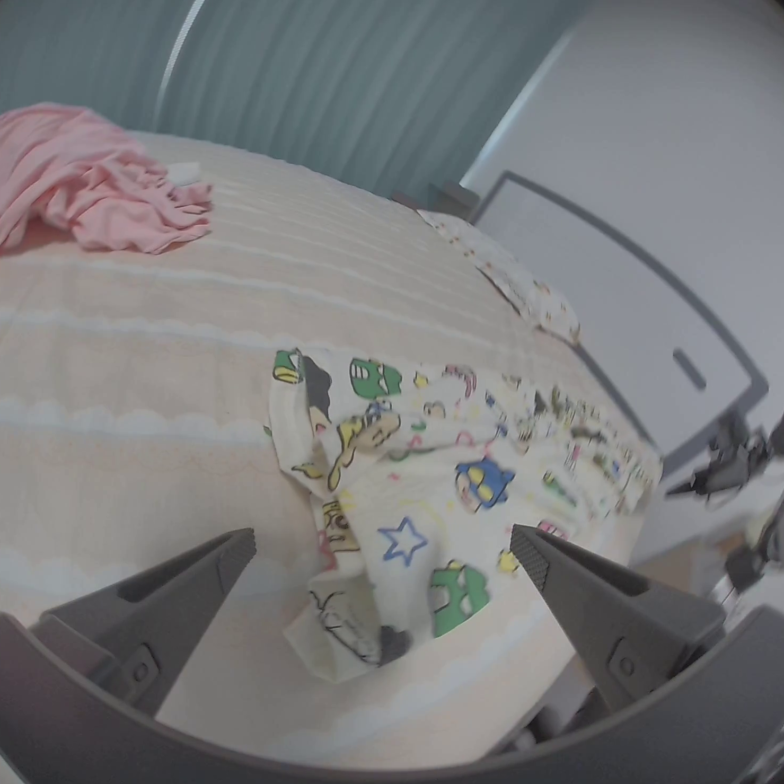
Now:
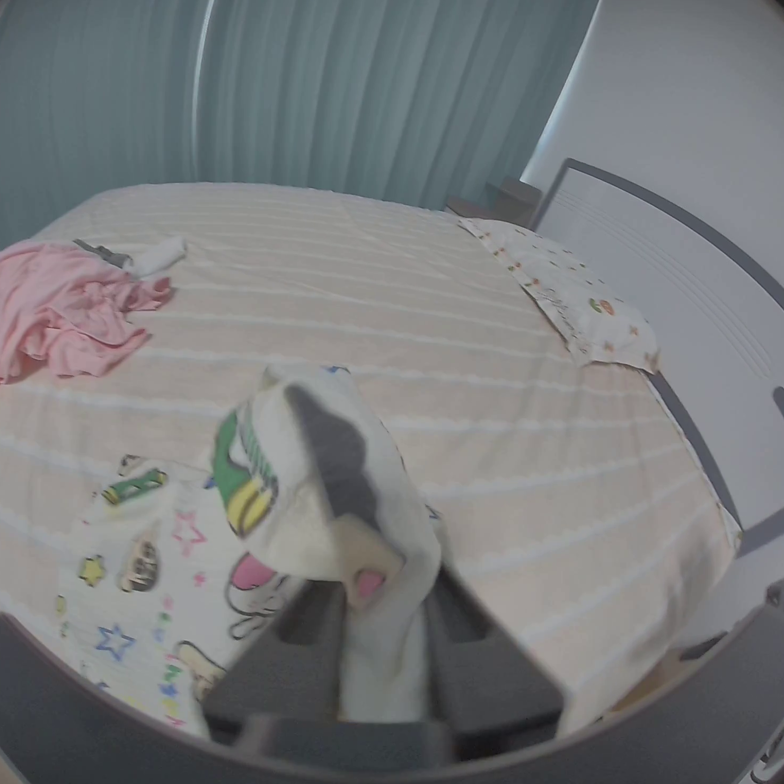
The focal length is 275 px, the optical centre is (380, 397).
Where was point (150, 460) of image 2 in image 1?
[273, 330]
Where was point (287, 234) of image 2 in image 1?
[290, 189]
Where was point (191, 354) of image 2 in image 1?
[268, 253]
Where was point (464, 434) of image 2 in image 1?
[492, 349]
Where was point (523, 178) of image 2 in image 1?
[462, 183]
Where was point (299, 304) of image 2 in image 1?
[340, 241]
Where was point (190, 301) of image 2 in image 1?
[233, 215]
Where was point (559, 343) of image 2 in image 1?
[513, 311]
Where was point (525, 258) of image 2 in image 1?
[477, 247]
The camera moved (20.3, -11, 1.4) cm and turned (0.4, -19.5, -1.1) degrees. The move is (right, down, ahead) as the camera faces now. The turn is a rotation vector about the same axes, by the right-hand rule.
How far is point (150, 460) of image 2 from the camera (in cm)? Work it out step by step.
Same point in image 1: (273, 330)
Lens distortion: too large to triangulate
Depth by eye ≈ 20.6 cm
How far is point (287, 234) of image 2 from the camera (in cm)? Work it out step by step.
Same point in image 1: (290, 189)
Lens distortion: too large to triangulate
Depth by eye ≈ 55.3 cm
